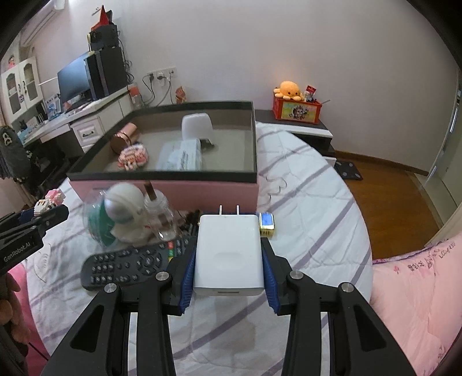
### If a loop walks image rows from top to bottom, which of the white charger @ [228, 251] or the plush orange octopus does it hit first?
The plush orange octopus.

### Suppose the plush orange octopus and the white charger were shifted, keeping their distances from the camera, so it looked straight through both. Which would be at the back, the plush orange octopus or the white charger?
The plush orange octopus.

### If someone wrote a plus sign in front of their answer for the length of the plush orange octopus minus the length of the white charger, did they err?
No.

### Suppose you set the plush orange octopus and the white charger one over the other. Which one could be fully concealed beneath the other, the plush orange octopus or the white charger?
The white charger.

